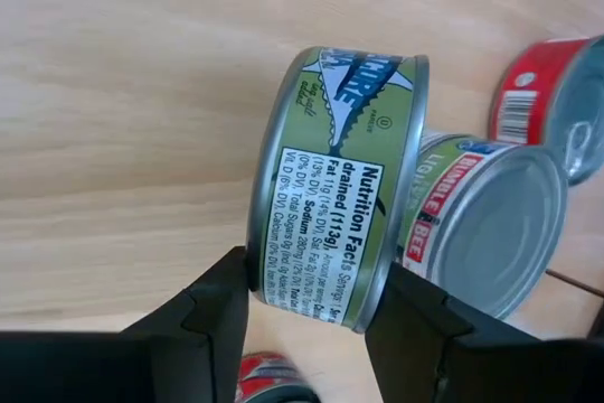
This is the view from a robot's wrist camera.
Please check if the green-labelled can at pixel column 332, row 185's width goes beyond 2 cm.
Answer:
yes
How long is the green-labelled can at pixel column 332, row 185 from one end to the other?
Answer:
7.0 cm
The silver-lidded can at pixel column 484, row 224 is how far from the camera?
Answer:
13.6 cm
